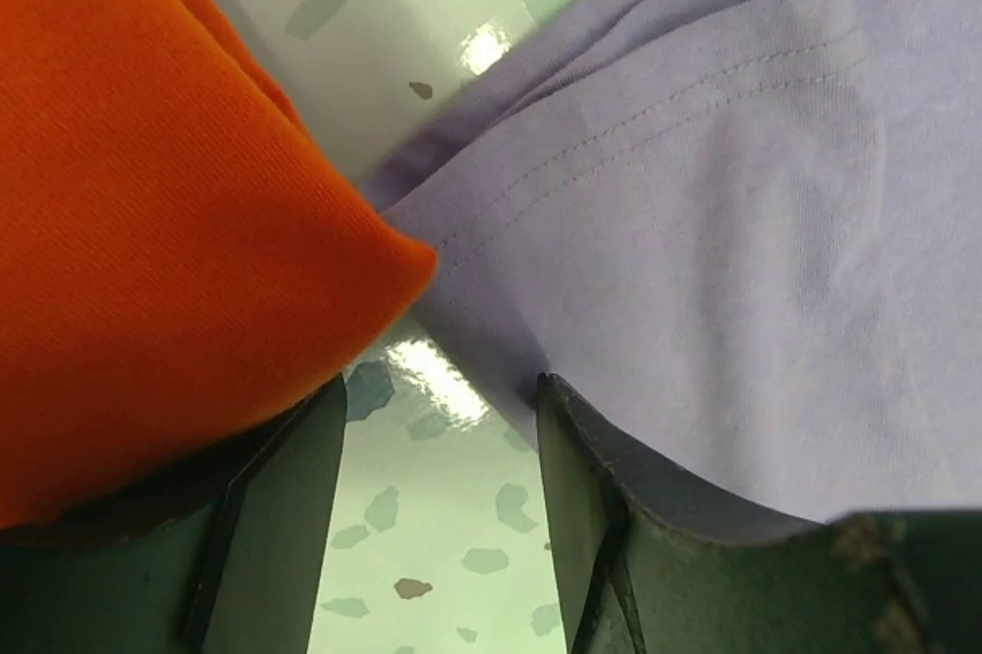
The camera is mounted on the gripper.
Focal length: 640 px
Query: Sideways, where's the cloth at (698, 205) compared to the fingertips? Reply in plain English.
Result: The TCP must translate sideways to align with the cloth at (698, 205), by 6.2 centimeters to the right.
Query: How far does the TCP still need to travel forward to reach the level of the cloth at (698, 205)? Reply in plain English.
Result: Measured along the approach axis, the fingertips are short of the cloth at (698, 205) by 3.3 centimeters.
